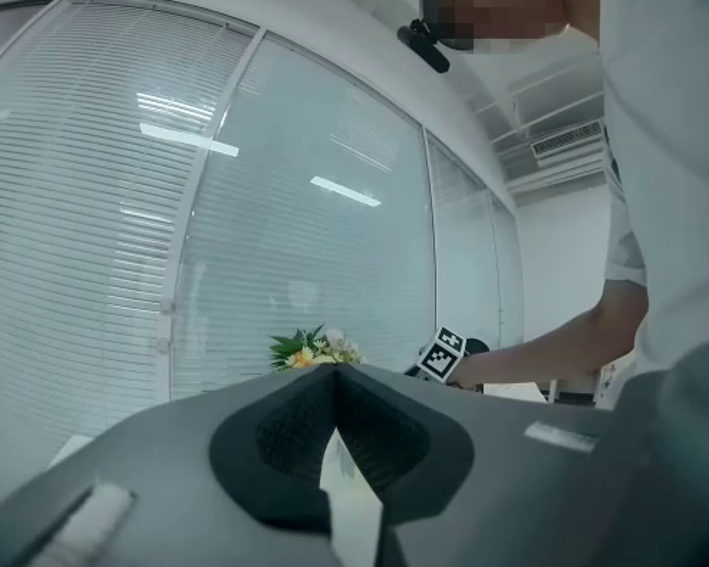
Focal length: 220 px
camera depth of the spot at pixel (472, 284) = 135cm
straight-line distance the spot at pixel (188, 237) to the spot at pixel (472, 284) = 150cm
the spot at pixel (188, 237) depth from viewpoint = 46cm
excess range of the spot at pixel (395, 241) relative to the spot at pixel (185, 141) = 49cm
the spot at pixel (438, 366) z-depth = 40cm
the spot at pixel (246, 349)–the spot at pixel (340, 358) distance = 27cm
